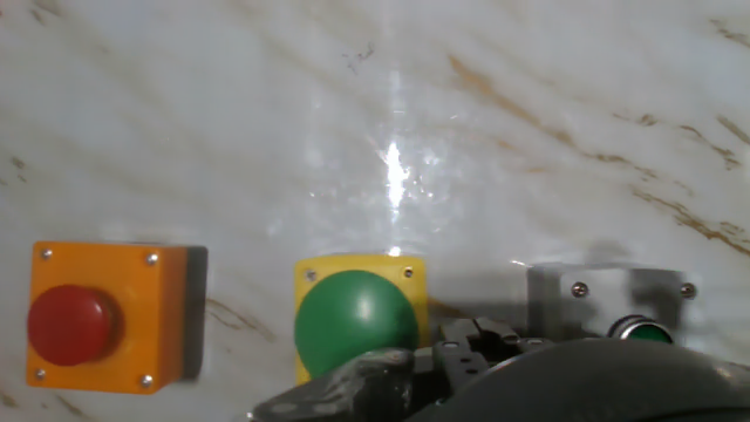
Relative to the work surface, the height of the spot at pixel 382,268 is 0.068 m.
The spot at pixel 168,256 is 0.055 m above the work surface.
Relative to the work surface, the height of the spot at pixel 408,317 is 0.084 m.
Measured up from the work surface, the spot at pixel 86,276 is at 0.065 m.
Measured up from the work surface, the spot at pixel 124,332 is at 0.065 m.
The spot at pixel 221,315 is 0.000 m above the work surface.
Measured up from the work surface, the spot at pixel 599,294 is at 0.075 m.
